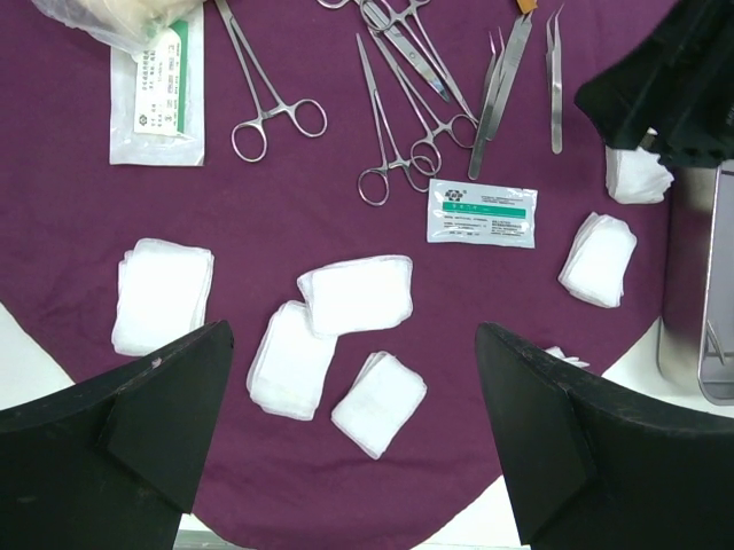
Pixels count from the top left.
Which is at less depth: pixel <149, 173> or the white-and-green packet at <482, 213>?
A. pixel <149, 173>
B. the white-and-green packet at <482, 213>
Answer: A.
I want to know how far pixel <399, 221> is from the camera.
A. 8.6 cm
B. 17.2 cm
C. 4.3 cm
D. 34.4 cm
Answer: D.
Report the depth value at pixel <299, 456>.
A. 32.8 cm
B. 20.2 cm
C. 7.7 cm
D. 12.5 cm
Answer: A.
How far from the camera would you say pixel <244, 139> is?
A. 31.5 cm
B. 13.6 cm
C. 20.7 cm
D. 8.9 cm
Answer: A.
